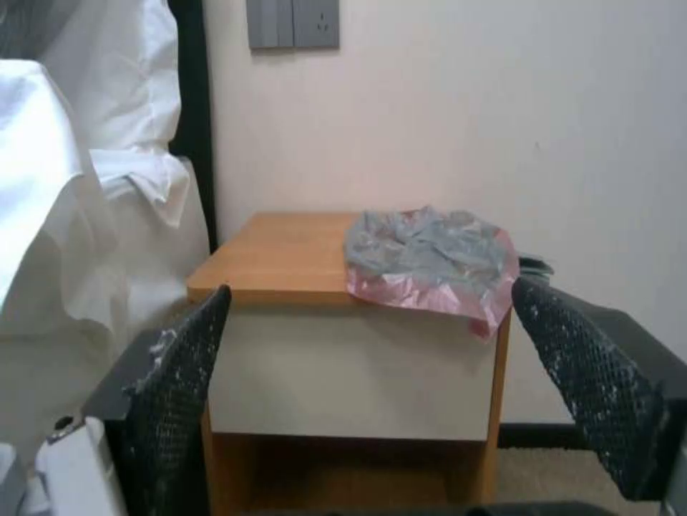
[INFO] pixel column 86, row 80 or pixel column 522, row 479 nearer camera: pixel column 86, row 80
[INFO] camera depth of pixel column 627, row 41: 64 cm
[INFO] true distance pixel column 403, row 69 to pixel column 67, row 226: 60 cm
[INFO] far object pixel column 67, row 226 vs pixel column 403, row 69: pixel column 403, row 69
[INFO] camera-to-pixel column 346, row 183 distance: 71 cm
